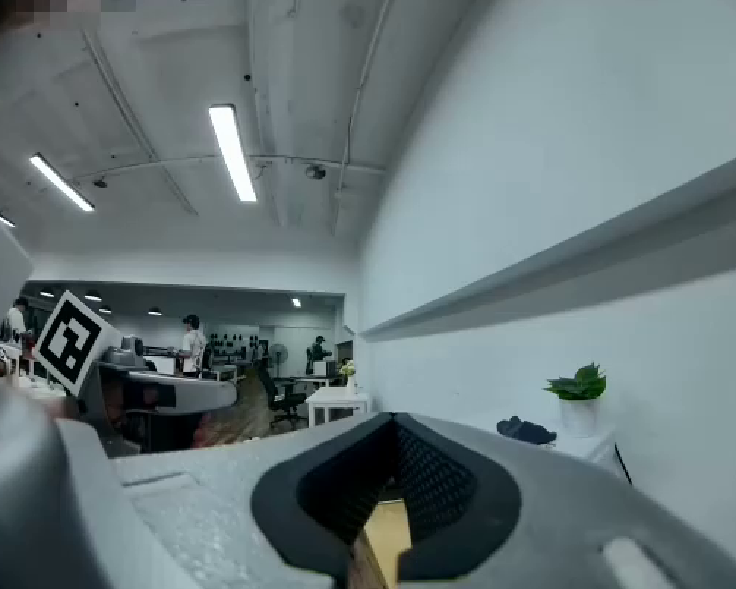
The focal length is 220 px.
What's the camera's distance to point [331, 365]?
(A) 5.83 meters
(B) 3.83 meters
(B)
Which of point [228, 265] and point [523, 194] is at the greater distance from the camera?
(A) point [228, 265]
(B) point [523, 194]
(A)
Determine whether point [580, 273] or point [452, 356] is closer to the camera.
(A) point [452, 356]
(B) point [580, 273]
(B)
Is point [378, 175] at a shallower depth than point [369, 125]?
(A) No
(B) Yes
(A)
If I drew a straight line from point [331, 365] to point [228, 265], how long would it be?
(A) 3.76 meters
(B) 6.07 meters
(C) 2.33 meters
(C)
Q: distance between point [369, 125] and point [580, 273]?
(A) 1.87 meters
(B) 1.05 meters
(A)
